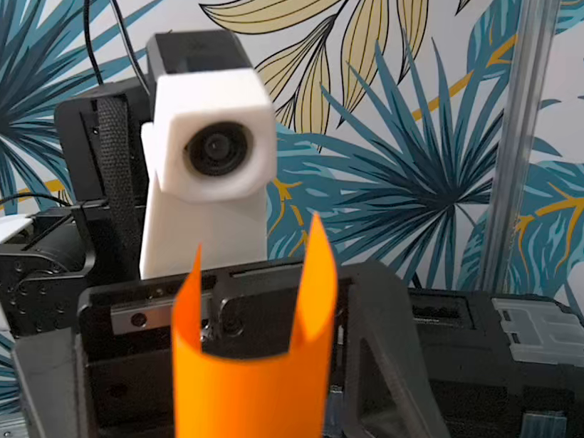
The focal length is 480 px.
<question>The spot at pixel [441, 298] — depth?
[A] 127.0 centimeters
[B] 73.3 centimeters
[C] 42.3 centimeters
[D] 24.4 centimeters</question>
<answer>[B] 73.3 centimeters</answer>
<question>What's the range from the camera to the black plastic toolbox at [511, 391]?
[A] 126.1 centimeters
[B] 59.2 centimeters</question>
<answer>[B] 59.2 centimeters</answer>
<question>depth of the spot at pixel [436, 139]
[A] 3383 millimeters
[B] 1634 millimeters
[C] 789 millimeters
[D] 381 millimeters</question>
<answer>[C] 789 millimeters</answer>
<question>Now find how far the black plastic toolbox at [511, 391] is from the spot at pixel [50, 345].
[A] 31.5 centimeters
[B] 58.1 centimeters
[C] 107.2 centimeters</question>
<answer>[B] 58.1 centimeters</answer>
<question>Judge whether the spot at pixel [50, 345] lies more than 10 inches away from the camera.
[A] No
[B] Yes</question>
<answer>[A] No</answer>
